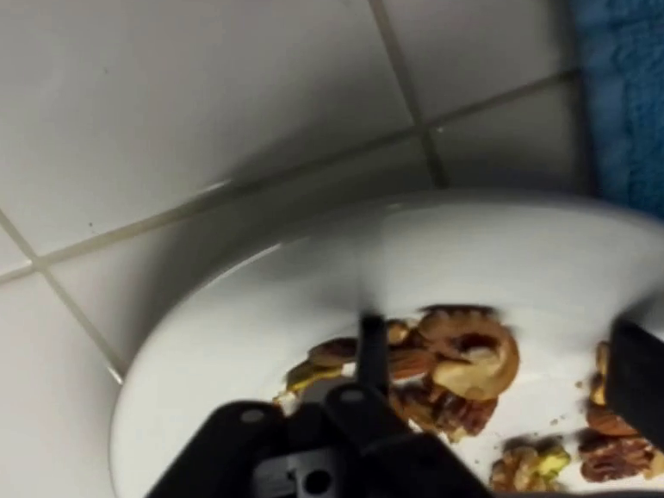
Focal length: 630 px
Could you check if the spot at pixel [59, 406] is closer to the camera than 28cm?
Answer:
yes
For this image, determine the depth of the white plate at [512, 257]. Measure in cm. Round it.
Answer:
14cm
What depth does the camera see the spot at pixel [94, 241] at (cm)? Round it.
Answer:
17cm
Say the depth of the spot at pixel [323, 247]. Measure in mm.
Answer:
139mm
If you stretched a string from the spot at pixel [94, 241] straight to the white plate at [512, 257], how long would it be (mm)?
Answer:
107mm
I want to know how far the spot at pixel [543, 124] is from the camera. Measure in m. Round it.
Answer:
0.14m
